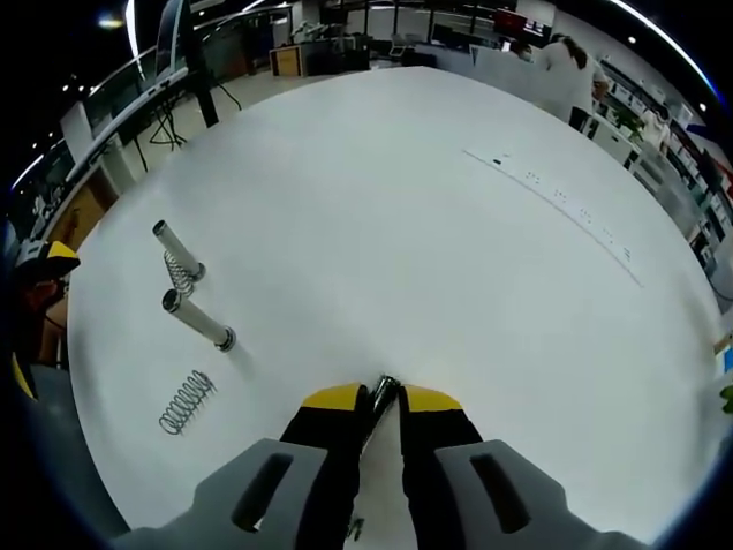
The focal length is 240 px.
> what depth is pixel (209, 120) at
428 millimeters
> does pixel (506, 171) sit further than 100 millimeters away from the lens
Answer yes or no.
yes
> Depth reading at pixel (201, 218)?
202 millimeters
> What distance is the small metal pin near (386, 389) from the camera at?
122 millimeters
